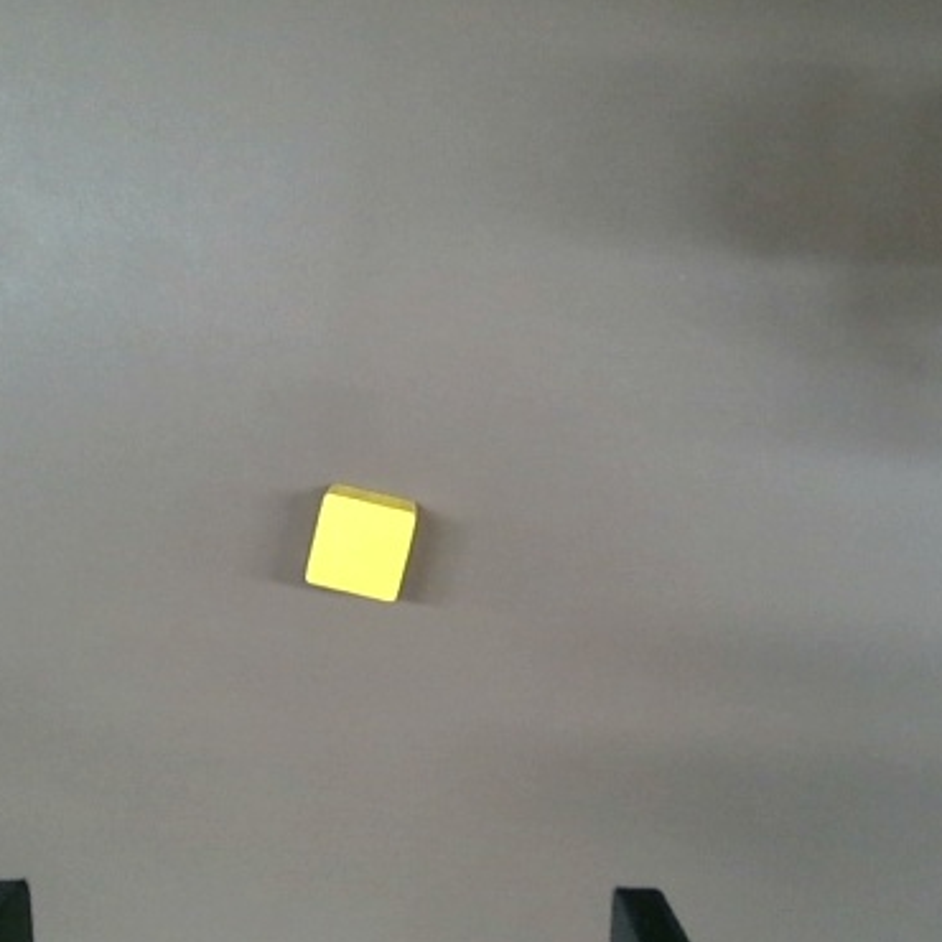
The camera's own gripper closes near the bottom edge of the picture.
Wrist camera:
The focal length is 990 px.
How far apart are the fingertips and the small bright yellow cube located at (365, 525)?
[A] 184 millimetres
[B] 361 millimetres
B
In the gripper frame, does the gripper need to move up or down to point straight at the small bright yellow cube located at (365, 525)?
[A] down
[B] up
B
